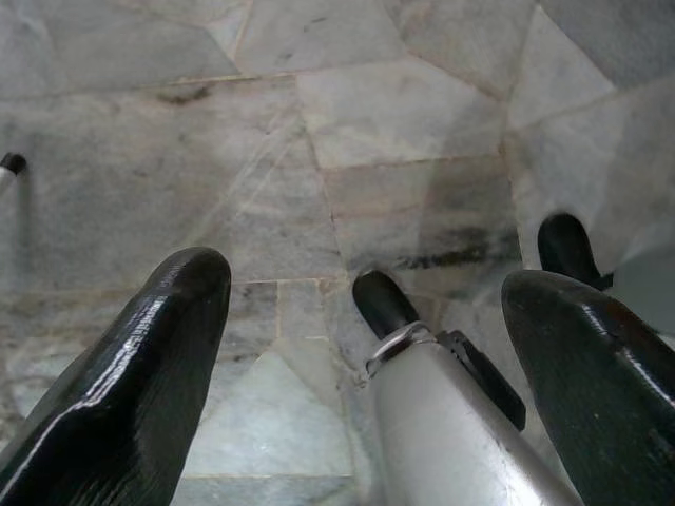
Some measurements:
[request] The spot at pixel [437, 392] or the spot at pixel [285, 308]: which one is nearer the camera?
[reply] It's the spot at pixel [437, 392].
[request] how about the spot at pixel [109, 81], is it farther than 100 centimeters from the camera
[reply] nope
[request] camera to the spot at pixel [500, 473] distance pls
[reply] I'd estimate 14.5 centimeters.
[request] Looking at this photo, what's the depth of the spot at pixel [204, 154]?
[reply] Somewhere near 66.3 centimeters.
[request] distance camera the spot at pixel [448, 392]
[reply] Somewhere near 19.7 centimeters.
[request] please estimate depth for the spot at pixel [608, 458]
[reply] I'd estimate 6.6 centimeters.
